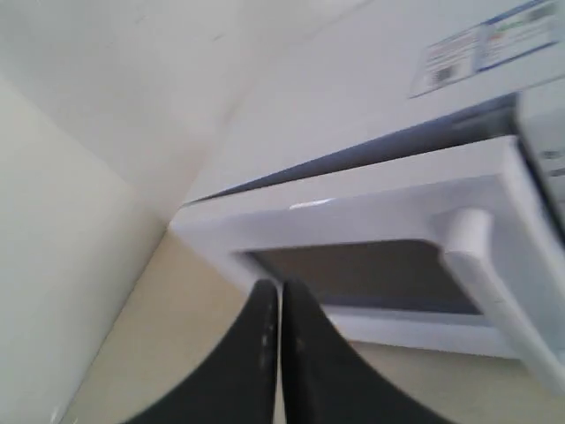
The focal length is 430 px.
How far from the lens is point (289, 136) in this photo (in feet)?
1.479

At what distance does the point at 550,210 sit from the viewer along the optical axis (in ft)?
0.946

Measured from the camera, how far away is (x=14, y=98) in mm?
971

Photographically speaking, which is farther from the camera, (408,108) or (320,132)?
(320,132)

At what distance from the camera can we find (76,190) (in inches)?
40.57

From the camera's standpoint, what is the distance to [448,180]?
0.798 ft

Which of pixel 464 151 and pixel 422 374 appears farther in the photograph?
pixel 422 374

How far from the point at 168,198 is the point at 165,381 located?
1.575 feet

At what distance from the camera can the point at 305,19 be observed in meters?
0.613

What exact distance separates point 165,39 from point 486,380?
0.656 meters

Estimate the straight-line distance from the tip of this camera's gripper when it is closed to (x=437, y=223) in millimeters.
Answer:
179

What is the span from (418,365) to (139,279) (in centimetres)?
80.4

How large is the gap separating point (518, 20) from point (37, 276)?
95.7 cm

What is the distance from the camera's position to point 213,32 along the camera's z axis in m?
0.680

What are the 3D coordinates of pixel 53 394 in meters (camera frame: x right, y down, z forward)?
(-0.452, 0.397, 0.871)

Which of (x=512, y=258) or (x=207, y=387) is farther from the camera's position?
(x=512, y=258)

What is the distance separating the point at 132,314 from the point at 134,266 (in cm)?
13.6

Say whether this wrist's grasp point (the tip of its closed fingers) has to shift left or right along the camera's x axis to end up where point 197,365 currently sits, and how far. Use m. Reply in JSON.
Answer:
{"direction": "left", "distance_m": 0.137}

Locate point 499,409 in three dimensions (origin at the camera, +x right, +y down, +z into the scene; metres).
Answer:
(0.198, 0.195, 0.397)

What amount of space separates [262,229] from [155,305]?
2.222 ft

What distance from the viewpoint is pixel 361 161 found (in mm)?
351

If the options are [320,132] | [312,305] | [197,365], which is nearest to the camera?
[312,305]

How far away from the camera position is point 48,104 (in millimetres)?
972

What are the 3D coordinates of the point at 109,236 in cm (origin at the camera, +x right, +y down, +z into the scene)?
(-41.9, 10.2, 106.6)

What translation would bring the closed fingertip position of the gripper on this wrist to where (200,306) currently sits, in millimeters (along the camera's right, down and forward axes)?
(-154, 183, 721)

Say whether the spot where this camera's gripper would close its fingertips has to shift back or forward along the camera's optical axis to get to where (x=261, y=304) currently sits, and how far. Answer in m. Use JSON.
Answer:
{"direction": "back", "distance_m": 0.020}

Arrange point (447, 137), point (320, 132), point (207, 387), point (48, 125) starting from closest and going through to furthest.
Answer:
point (207, 387)
point (447, 137)
point (320, 132)
point (48, 125)
